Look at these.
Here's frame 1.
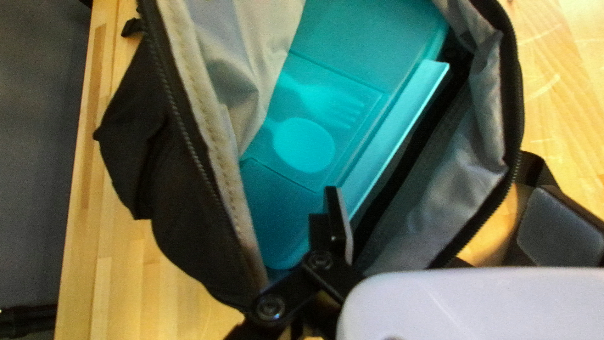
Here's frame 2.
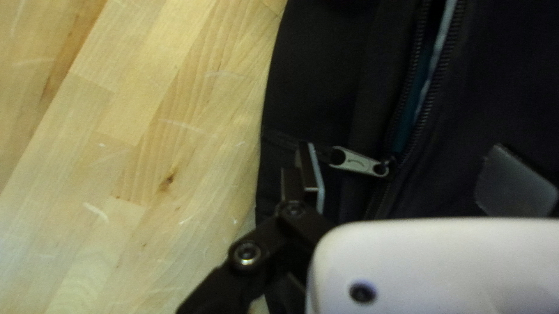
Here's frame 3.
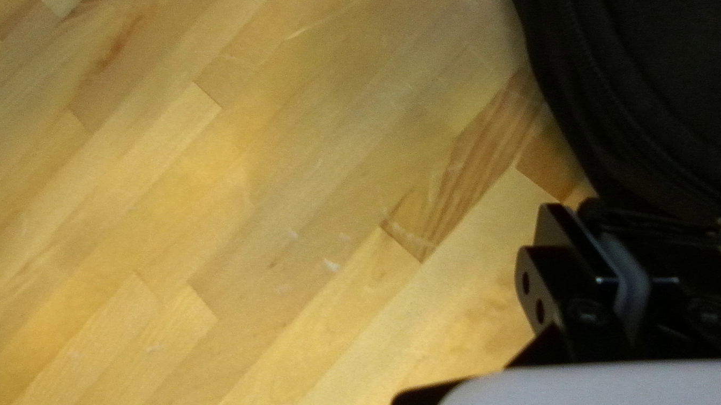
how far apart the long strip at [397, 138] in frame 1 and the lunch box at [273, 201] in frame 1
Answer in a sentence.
The estimated distance from the lunch box at [273, 201] in frame 1 to the long strip at [397, 138] in frame 1 is 9.2 cm.
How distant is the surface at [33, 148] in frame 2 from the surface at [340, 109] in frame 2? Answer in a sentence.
The surface at [33, 148] in frame 2 lies at a distance from the surface at [340, 109] in frame 2 of about 21.0 cm.
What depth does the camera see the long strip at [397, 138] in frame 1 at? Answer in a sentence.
From where the picture was taken, the long strip at [397, 138] in frame 1 is about 20.8 cm away.
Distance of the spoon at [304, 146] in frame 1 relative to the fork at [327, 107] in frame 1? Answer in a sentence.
The estimated distance from the spoon at [304, 146] in frame 1 to the fork at [327, 107] in frame 1 is 3.1 cm.
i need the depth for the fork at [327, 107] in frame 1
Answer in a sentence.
The fork at [327, 107] in frame 1 sits 23.1 cm from the camera.
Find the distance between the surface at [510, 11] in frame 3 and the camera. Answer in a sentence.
Measured from the camera, the surface at [510, 11] in frame 3 is 28.2 cm away.
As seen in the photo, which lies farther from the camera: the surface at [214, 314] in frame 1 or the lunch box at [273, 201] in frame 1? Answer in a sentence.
Of the surface at [214, 314] in frame 1 and the lunch box at [273, 201] in frame 1, the camera is farther from the surface at [214, 314] in frame 1.
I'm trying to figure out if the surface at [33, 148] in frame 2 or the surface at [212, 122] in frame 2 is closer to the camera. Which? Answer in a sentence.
Weighing the surface at [33, 148] in frame 2 against the surface at [212, 122] in frame 2 for camera distance, the nearer is the surface at [33, 148] in frame 2.
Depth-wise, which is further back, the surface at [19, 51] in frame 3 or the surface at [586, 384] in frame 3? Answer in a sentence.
Comparing how far the surface at [19, 51] in frame 3 and the surface at [586, 384] in frame 3 are from the camera, the farther is the surface at [19, 51] in frame 3.
